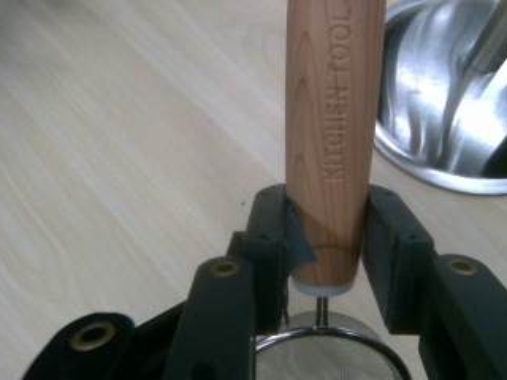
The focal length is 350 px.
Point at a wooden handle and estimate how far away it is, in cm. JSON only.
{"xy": [336, 27], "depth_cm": 7.8}
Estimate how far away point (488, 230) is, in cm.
18.2
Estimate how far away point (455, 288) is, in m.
0.06
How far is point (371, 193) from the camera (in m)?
0.10
